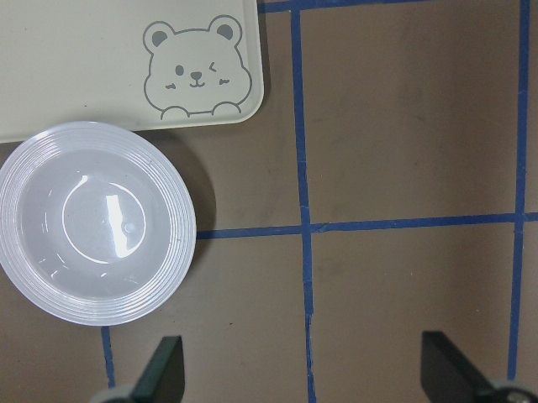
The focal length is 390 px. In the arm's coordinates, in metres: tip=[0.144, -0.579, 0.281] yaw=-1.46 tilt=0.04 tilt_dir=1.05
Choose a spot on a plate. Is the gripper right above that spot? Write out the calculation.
Plate: pixel (97, 224)
Spot straight below the gripper: (289, 229)
Offset right in the image: about -0.216 m
Offset up in the image: about 0.010 m
Image right, in the arm's axes = (cos(yaw), sin(yaw)) = (cos(-1.46), sin(-1.46)) = (0.111, -0.994)
Image up, in the arm's axes = (-sin(yaw), cos(yaw)) = (0.994, 0.111)
Move = offset right * image right + offset up * image up = -0.216 * (0.111, -0.994) + 0.010 * (0.994, 0.111) = (-0.014, 0.216) m
New position = tip + move = (0.144, -0.579) + (-0.014, 0.216) = (0.130, -0.363) m
Length of the move = sqrt((-0.014)^2 + 0.216^2) = 0.216 m
Lined up (within 0.02 m)? 0.216 >= 0.02, so no
